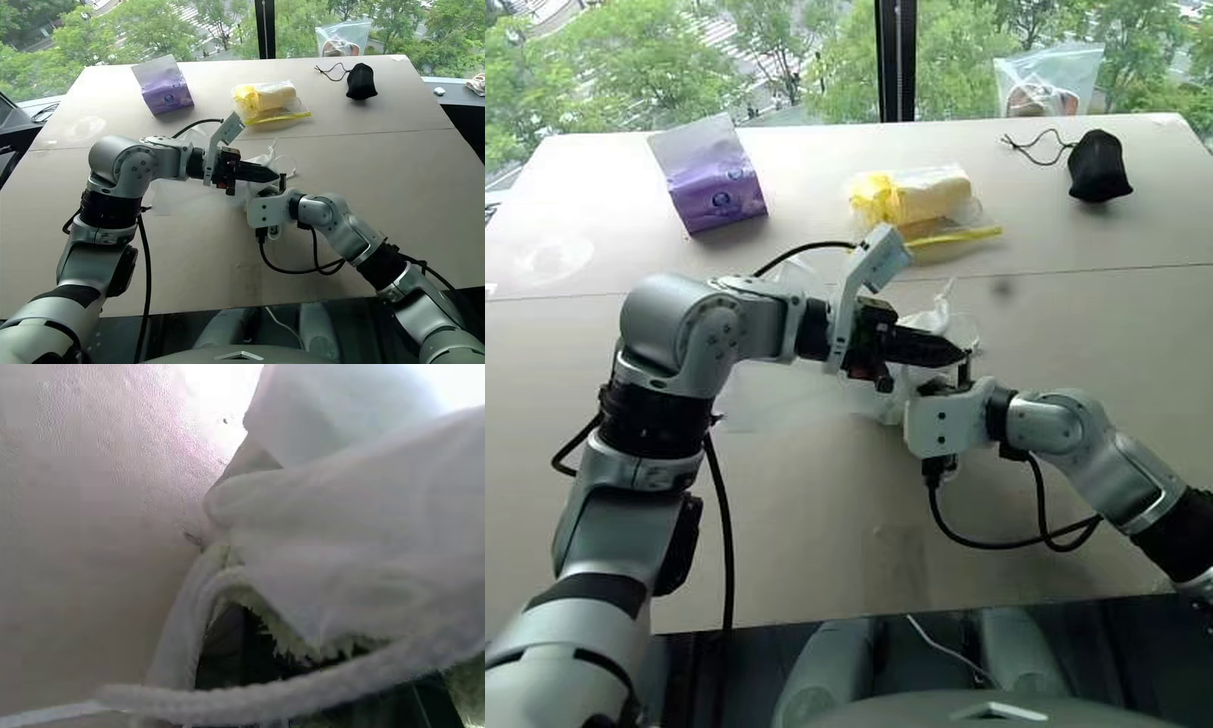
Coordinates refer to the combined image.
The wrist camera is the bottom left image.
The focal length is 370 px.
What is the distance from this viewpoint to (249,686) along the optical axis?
0.218 feet

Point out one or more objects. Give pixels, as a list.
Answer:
- white cord (288,700)

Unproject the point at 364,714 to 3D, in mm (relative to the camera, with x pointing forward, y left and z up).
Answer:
(63, -21, -29)

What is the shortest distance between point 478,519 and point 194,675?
6.0cm

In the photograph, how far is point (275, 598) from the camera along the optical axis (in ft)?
0.230

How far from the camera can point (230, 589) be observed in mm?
74

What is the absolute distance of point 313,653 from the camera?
0.228 ft

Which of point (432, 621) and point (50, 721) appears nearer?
point (432, 621)

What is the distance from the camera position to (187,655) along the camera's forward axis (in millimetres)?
76

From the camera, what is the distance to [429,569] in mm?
67

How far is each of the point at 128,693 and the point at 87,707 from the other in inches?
0.92

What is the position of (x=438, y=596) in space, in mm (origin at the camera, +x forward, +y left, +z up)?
(65, -35, -9)

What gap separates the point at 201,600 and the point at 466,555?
0.052m

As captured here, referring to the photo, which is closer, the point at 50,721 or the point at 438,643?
the point at 438,643

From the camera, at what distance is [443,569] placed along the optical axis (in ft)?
0.215

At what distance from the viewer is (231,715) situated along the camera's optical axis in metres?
0.066

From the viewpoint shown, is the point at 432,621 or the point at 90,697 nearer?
the point at 432,621
